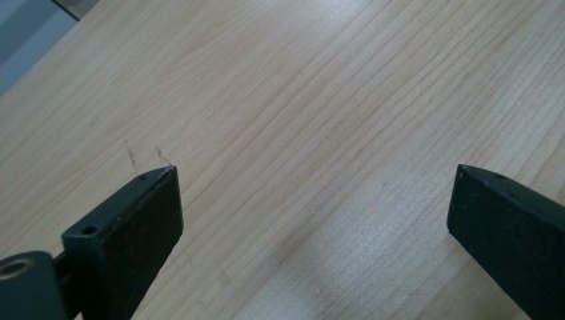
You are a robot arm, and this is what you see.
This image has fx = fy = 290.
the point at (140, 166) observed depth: 200 millimeters
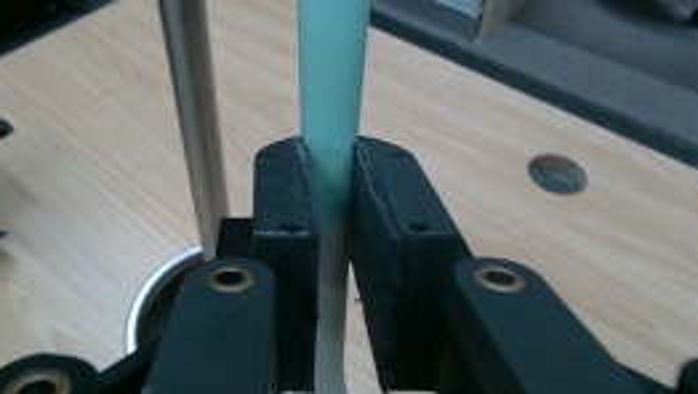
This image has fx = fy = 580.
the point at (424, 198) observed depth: 87 millimeters
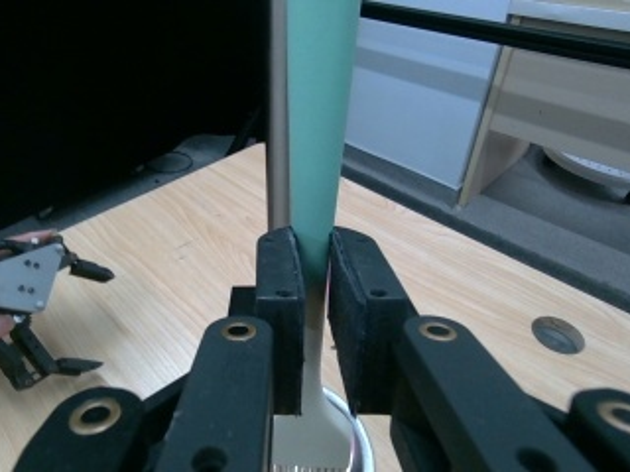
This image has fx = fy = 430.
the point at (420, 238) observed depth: 590 millimeters
